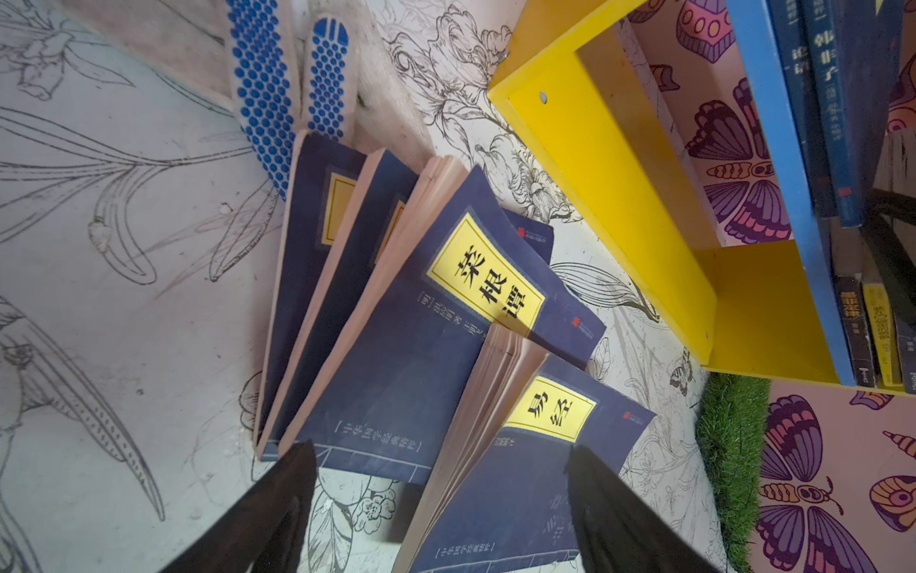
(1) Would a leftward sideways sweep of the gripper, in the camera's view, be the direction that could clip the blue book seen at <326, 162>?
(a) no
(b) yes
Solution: b
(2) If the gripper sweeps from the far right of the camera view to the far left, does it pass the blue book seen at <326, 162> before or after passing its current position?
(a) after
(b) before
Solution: a
